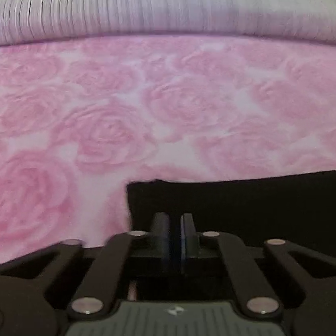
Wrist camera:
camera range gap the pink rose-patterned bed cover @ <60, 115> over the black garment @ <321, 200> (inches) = 5.1
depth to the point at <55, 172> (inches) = 10.2
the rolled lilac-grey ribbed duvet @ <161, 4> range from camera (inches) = 21.0
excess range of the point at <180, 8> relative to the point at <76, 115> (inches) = 8.0
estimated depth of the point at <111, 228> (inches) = 8.4
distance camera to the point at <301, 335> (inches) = 1.9
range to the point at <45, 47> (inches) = 20.4
